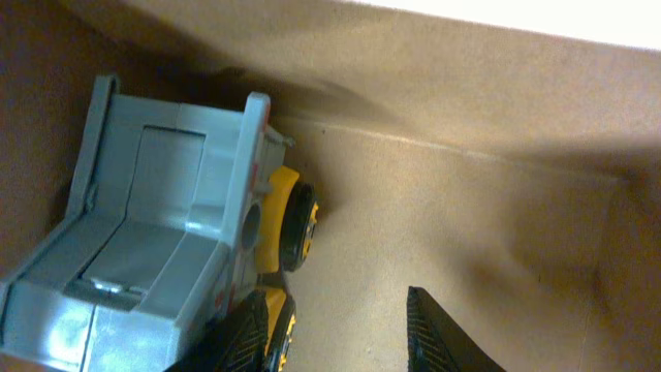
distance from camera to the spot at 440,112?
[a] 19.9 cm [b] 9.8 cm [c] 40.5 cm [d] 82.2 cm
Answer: [b] 9.8 cm
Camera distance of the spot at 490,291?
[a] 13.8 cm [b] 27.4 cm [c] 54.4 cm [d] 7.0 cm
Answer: [a] 13.8 cm
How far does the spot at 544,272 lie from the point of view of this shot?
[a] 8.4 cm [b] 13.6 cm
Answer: [b] 13.6 cm
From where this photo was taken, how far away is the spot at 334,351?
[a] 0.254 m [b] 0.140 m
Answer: [b] 0.140 m
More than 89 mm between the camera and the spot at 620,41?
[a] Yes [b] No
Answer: [b] No
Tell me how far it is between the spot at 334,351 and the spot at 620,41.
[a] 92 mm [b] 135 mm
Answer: [b] 135 mm
